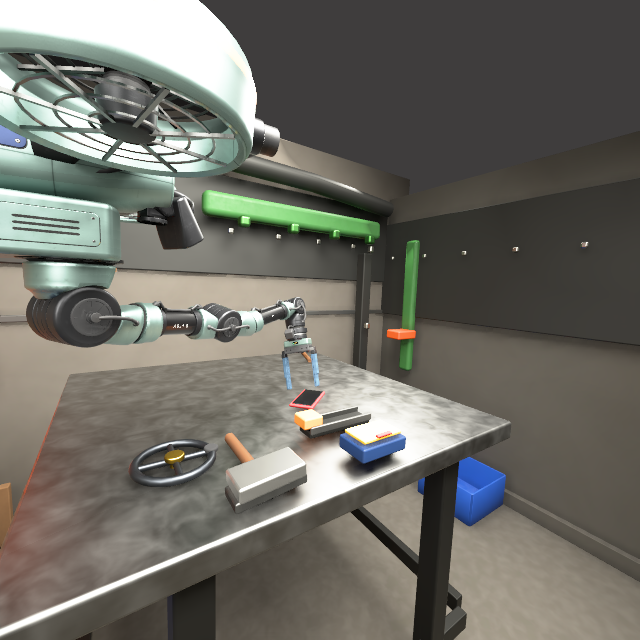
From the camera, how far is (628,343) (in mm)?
1360

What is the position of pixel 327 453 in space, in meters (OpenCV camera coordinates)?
(0.016, 0.284, 0.676)

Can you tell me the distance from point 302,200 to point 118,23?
6.375 ft

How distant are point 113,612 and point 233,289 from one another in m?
1.641

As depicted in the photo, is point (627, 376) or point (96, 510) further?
point (627, 376)

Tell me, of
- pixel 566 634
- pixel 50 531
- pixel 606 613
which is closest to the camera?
pixel 50 531

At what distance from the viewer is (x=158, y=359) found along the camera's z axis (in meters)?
1.716

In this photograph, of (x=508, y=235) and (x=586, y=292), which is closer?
(x=586, y=292)

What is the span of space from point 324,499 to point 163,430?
1.438 feet

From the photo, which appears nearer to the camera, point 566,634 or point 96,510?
point 96,510

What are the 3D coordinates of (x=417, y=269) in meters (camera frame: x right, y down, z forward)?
(0.694, -0.359, 2.263)

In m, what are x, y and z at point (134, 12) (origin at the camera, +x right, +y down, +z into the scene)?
(-0.125, -0.206, 0.214)

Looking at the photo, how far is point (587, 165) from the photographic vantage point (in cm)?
148.1

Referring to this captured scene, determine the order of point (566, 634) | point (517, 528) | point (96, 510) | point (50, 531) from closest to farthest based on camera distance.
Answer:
point (50, 531) < point (96, 510) < point (566, 634) < point (517, 528)

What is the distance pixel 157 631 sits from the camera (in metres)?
1.096

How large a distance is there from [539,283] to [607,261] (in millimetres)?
277

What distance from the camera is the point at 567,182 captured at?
1547 mm

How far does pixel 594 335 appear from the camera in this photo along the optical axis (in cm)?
145.4

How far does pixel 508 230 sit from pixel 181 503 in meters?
1.936

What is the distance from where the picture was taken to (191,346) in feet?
5.916

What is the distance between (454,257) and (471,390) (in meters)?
0.845

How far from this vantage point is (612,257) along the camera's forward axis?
1.395m

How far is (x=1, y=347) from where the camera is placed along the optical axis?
1.370 metres
